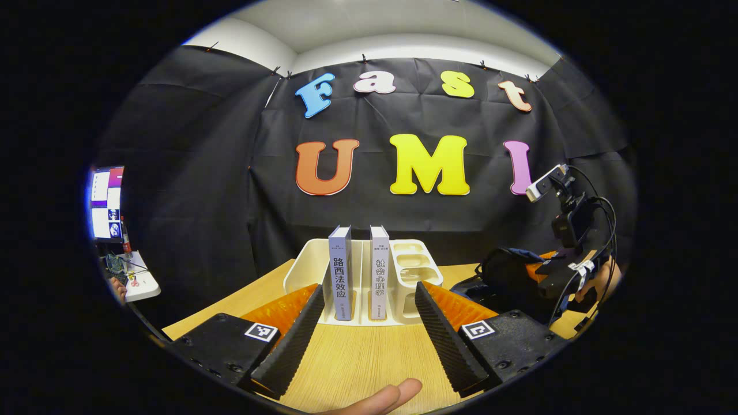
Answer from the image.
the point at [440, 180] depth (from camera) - 68.8cm
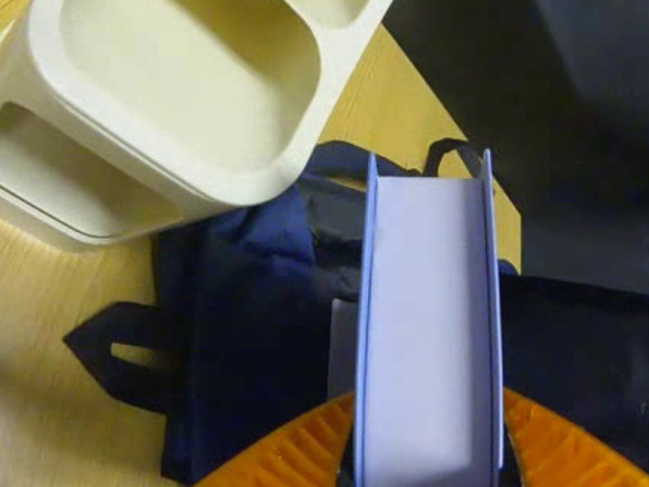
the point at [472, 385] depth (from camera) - 10.9cm
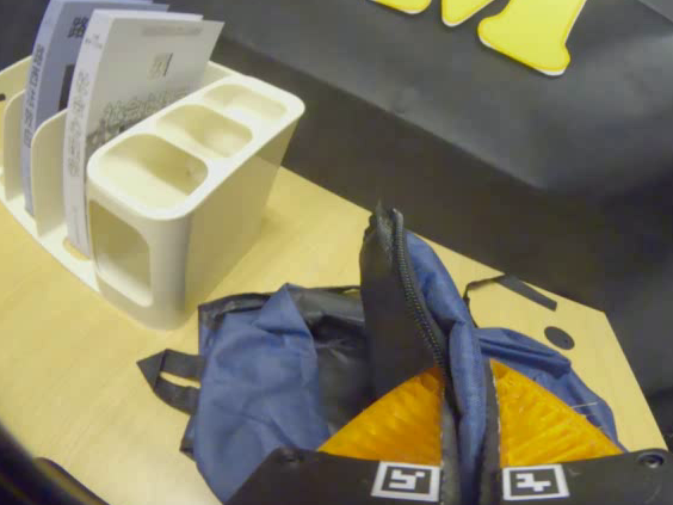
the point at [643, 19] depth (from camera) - 34.2cm
